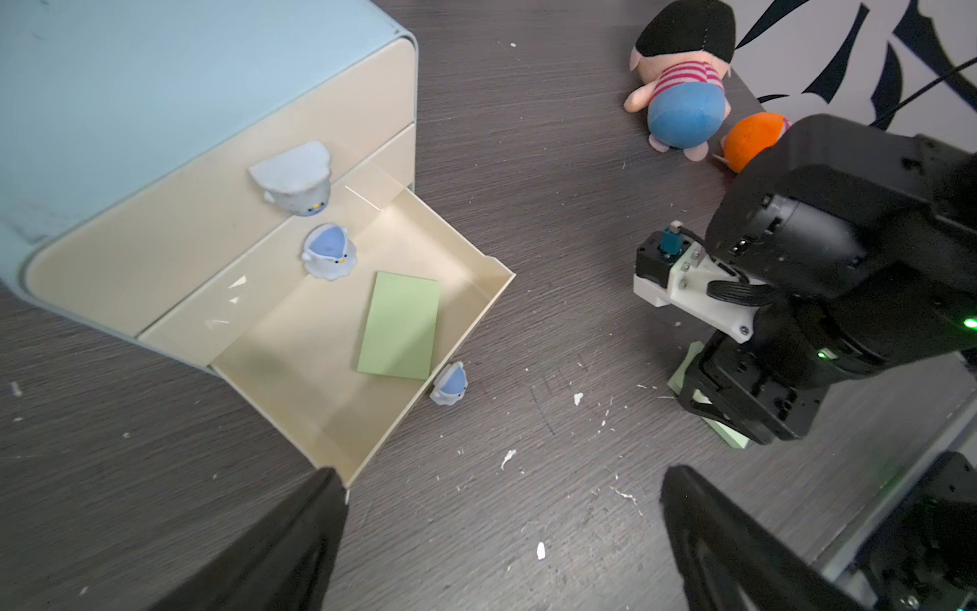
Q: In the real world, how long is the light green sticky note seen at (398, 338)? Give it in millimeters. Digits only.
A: 77
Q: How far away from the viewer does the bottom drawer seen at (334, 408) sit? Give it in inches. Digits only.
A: 9.6
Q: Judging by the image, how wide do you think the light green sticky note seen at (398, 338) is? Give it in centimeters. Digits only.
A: 5.3
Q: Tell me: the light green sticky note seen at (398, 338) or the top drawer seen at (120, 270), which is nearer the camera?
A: top drawer
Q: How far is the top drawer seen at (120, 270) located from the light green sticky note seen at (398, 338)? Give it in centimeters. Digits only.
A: 16.6
